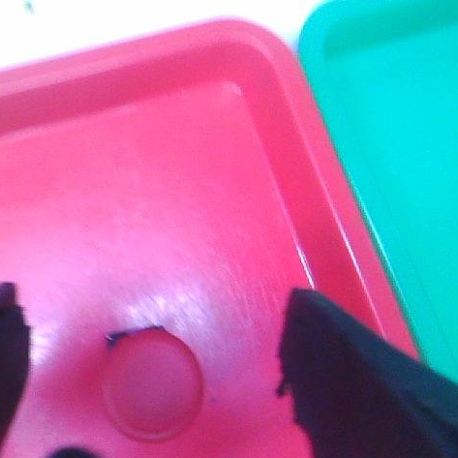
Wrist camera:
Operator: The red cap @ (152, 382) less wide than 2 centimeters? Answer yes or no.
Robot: No
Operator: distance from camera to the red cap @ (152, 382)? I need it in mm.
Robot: 168 millimeters
